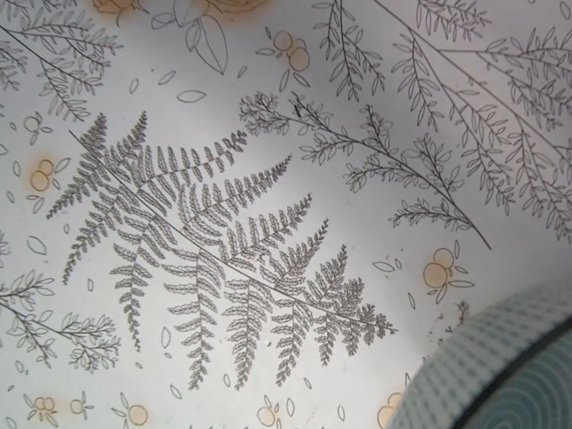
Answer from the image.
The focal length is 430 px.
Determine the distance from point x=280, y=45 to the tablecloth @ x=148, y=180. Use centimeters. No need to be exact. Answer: Approx. 8 centimeters.
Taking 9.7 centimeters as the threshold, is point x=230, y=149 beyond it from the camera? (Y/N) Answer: Y.
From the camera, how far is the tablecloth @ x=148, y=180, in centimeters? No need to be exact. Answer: Approx. 20 centimeters.
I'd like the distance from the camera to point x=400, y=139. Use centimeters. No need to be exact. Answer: Approx. 18 centimeters.
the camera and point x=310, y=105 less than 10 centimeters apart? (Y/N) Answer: N.
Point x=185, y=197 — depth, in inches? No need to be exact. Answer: Approx. 8 inches.
